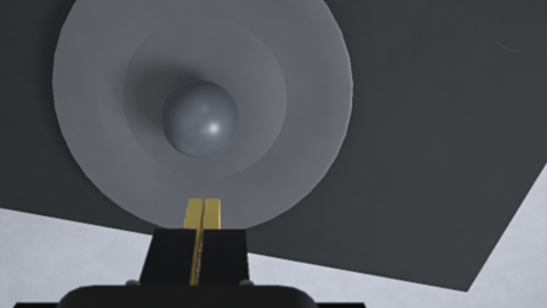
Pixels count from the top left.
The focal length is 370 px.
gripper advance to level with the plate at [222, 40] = 17.7 cm.
